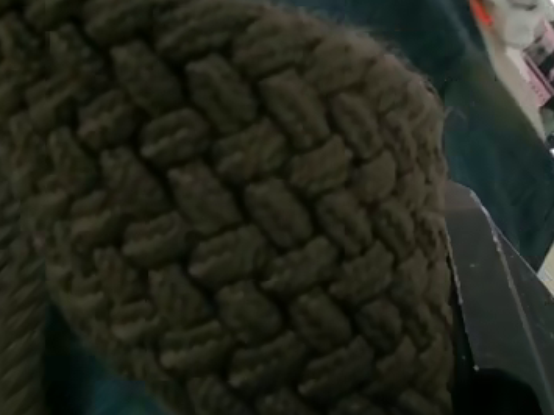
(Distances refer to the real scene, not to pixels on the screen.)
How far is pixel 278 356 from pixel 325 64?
1.05 inches

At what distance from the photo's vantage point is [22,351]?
0.116 m

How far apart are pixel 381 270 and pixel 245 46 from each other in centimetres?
2.4

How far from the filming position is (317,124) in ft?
0.181

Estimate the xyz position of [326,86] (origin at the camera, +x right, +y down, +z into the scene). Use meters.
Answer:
(0.005, -0.011, 0.055)

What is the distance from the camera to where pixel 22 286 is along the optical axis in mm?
115

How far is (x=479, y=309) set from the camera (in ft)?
0.211

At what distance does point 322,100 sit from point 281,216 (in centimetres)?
1.1

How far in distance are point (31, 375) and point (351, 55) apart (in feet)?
0.300

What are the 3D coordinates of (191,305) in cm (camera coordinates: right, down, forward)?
(-0.8, 0.9, 5.8)

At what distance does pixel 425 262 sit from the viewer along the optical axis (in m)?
0.058

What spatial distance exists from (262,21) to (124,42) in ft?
0.041

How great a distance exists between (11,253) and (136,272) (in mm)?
66

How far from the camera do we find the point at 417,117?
0.192 ft

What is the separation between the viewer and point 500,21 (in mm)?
638

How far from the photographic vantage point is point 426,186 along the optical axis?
5.9 cm

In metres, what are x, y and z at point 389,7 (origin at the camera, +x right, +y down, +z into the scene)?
(0.072, -0.128, 0.377)

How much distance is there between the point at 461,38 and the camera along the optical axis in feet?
1.424
